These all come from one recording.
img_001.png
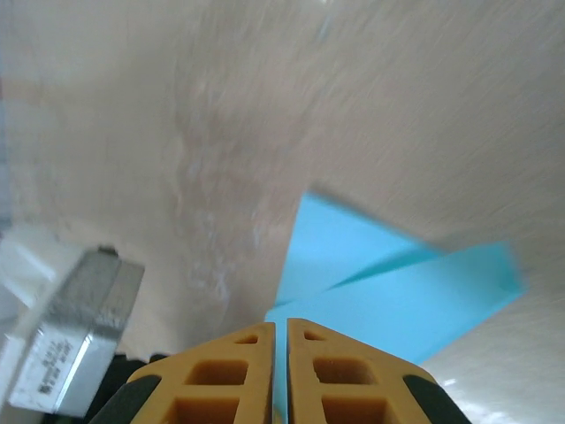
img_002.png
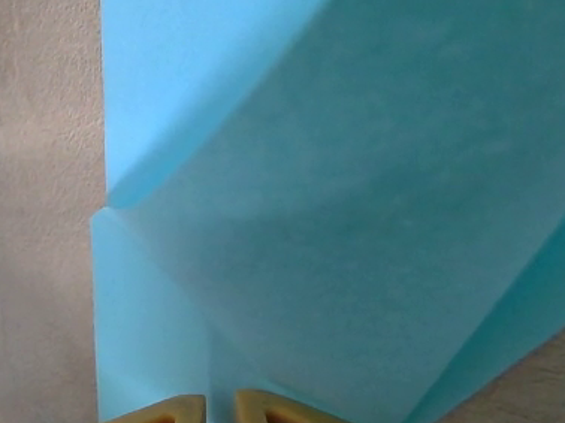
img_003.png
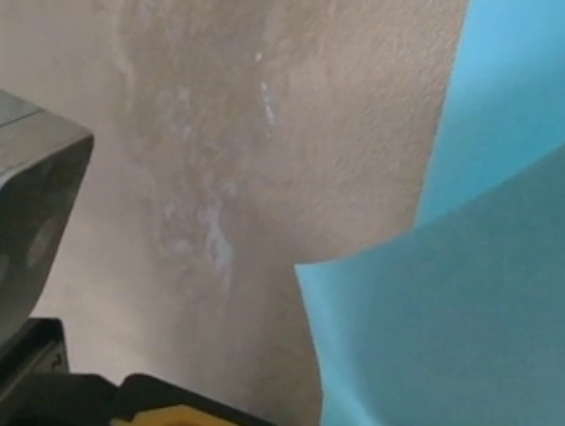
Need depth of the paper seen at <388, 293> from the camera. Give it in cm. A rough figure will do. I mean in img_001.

13 centimeters

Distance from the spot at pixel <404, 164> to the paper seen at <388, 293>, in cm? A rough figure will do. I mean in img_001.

5 centimeters

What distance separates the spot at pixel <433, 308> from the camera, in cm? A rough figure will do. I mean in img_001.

12 centimeters

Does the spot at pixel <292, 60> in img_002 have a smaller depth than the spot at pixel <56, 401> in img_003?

yes

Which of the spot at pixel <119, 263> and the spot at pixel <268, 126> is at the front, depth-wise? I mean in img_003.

the spot at pixel <268, 126>

